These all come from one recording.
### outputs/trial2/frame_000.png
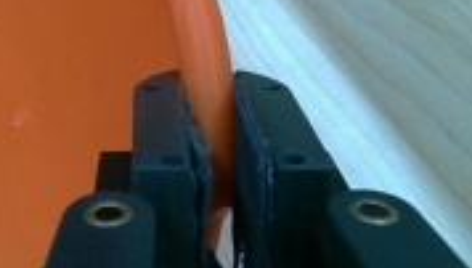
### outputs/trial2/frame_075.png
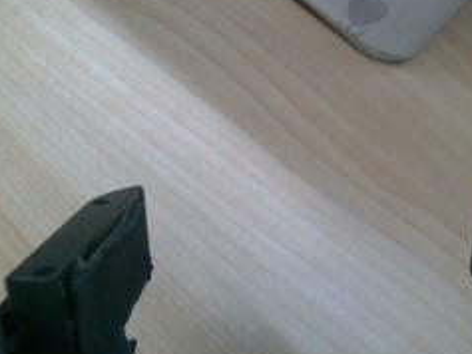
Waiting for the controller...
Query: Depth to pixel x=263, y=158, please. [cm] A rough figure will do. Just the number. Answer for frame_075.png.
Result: 17
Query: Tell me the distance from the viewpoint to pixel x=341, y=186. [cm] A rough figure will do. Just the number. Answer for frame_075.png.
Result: 17
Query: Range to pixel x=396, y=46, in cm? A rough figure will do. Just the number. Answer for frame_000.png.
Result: 22
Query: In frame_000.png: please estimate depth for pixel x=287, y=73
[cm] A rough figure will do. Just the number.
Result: 21
